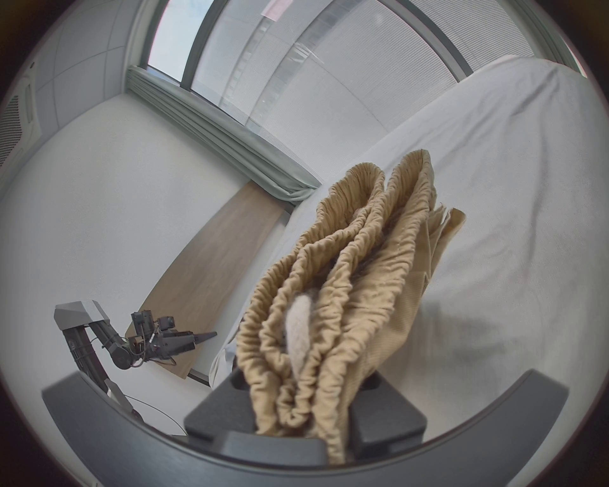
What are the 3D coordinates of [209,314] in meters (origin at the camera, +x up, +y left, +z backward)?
(-0.399, 0.535, -0.804)

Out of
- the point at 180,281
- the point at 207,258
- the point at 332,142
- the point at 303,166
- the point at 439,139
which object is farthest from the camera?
the point at 303,166

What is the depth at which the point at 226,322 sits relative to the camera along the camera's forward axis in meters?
0.873

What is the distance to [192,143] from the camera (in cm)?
116.2

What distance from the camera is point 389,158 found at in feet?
1.904

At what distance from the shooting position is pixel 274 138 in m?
1.200

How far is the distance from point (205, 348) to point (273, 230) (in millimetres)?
968

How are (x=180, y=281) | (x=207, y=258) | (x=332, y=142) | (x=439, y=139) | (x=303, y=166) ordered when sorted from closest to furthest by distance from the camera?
(x=439, y=139) → (x=180, y=281) → (x=207, y=258) → (x=332, y=142) → (x=303, y=166)

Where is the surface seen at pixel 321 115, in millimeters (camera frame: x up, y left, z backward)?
(894, -122, -967)

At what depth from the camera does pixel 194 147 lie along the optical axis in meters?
1.167

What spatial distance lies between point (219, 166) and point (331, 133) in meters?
0.959

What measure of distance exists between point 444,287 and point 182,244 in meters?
1.200

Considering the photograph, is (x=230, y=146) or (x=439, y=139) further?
(x=230, y=146)

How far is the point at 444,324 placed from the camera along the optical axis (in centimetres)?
16.0

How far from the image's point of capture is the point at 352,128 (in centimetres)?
96.6

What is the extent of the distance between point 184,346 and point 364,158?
109.1 centimetres

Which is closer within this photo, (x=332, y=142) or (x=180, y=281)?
(x=180, y=281)

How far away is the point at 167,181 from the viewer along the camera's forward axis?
957 mm

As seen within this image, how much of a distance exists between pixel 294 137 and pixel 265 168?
1.105 feet

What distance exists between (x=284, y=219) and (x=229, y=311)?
879 millimetres

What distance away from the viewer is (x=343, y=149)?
109.3cm

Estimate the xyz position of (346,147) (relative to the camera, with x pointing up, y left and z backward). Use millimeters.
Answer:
(701, -310, -1076)
